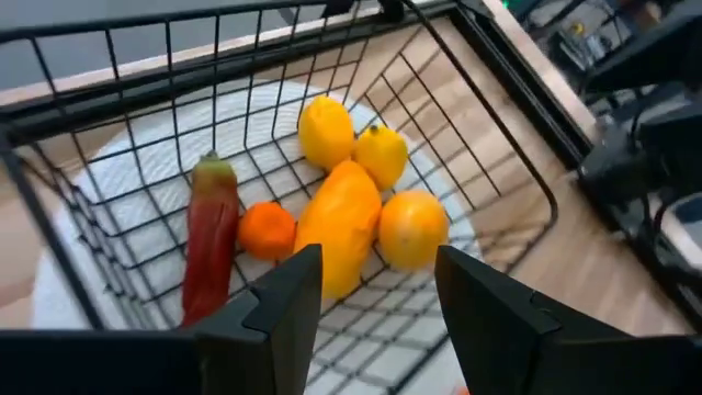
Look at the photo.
The red chili is how far from the camera? In cm, please. A rough figure will do. Tell me briefly.
=> Depth: 23 centimeters.
7 centimeters wide hole, the orange pass or not
=> yes
distance from camera to the mango? In cm, please. A rough figure will do. Tell me briefly.
=> Depth: 26 centimeters.
